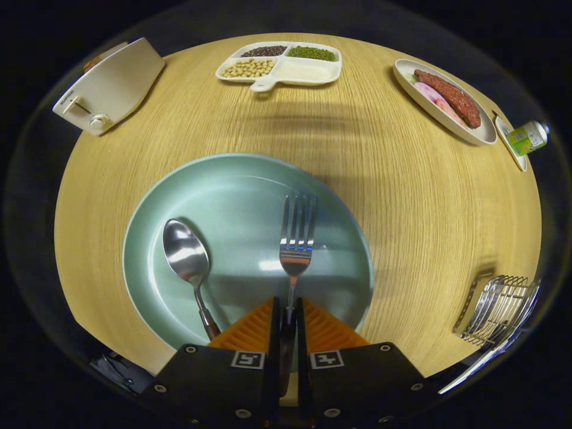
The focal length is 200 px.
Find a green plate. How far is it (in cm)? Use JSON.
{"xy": [224, 192], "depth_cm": 16.4}
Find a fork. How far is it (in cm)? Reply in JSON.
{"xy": [295, 252], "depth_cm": 14.9}
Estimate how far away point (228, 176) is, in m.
0.157
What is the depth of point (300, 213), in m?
0.153
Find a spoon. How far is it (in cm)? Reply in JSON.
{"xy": [184, 248], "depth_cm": 15.2}
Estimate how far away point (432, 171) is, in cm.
16.9
